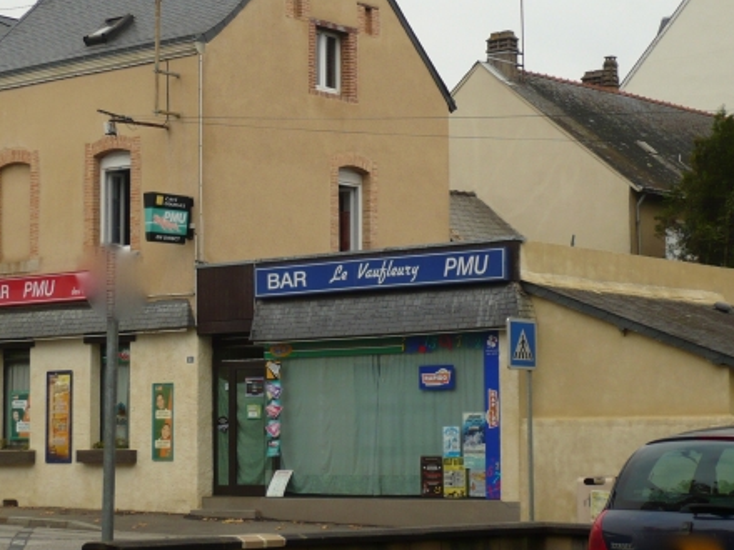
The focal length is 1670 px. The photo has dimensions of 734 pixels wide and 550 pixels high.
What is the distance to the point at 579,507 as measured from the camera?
1908 cm

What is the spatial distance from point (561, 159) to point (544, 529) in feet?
90.8

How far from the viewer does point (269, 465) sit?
2498 cm

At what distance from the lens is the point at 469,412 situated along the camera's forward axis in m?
22.7

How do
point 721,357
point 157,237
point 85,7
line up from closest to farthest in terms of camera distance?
point 721,357
point 157,237
point 85,7

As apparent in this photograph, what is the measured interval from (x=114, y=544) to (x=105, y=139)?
53.8ft

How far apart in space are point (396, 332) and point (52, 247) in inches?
291

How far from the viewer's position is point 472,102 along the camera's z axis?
145 feet

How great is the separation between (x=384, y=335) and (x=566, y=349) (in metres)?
2.82

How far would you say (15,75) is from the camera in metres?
28.5

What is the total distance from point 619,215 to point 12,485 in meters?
18.5

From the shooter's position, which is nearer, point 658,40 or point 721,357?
point 721,357

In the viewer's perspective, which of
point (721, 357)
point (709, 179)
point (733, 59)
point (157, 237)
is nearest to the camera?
point (721, 357)

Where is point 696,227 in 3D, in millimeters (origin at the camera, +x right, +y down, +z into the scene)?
(7707, -1120, 39420)

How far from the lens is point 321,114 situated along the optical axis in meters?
28.3

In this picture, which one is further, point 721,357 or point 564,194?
point 564,194

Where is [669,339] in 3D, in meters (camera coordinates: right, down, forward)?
(3.76, 0.79, 20.97)

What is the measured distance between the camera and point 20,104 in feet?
93.2

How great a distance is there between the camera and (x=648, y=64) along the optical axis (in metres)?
53.5

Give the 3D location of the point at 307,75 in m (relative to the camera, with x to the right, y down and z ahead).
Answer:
(-1.00, -3.36, 28.07)

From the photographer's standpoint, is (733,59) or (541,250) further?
(733,59)

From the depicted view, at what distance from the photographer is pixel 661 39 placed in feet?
173

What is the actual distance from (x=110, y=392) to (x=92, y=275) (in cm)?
95
